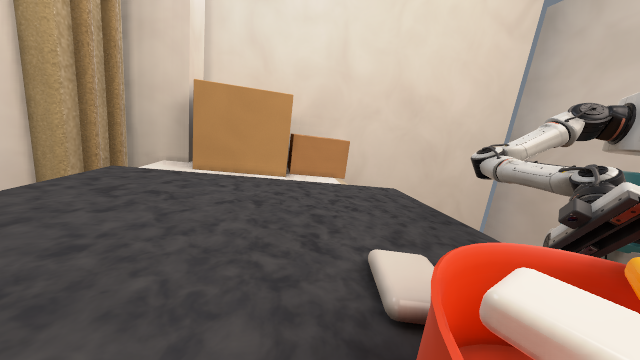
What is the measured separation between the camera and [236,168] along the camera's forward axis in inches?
51.51

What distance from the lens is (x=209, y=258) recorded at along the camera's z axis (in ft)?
1.322

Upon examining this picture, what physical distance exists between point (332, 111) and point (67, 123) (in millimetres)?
1517

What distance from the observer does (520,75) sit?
212.2 cm

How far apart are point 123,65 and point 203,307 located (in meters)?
1.540

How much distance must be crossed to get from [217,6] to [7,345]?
6.435 ft

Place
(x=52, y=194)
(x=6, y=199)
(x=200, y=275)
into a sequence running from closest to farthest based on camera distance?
1. (x=200, y=275)
2. (x=6, y=199)
3. (x=52, y=194)

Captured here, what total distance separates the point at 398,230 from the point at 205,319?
0.518 metres

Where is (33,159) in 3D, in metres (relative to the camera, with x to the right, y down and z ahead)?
(-1.149, -0.082, 0.907)

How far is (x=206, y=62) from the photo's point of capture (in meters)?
1.630

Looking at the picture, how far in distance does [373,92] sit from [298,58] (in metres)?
0.666

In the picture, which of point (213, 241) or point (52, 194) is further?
point (52, 194)

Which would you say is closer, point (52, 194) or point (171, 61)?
point (52, 194)

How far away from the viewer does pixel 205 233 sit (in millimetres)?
490

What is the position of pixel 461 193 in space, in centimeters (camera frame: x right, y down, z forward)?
(143.1, 13.6, 228.8)

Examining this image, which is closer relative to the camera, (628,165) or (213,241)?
(213,241)

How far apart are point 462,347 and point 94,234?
634 millimetres

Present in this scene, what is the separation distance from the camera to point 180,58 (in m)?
1.318

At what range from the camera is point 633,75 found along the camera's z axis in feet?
5.224

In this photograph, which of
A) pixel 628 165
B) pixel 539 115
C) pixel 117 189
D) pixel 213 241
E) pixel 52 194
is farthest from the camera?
pixel 539 115

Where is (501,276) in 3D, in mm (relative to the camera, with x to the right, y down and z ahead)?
(214, 114, 267)

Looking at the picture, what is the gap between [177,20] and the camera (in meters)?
1.277

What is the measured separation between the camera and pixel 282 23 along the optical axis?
1.666m
